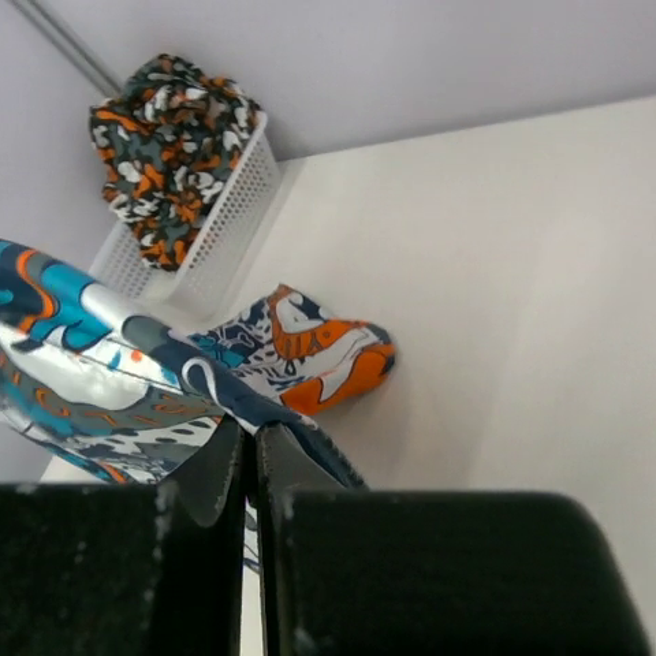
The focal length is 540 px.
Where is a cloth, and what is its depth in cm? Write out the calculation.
Location: (171, 140)
Edge pixels: (119, 217), (200, 70)
Size in the image = √((200 - 119)² + (217 - 70)²) = 168 px
True size ≈ 27.3 cm
Distance = focal length × true size / size in the image = 540 × 27.3 / 168 = 87.8 cm
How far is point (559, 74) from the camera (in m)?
0.544
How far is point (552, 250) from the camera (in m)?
0.494
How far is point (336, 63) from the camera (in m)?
0.659
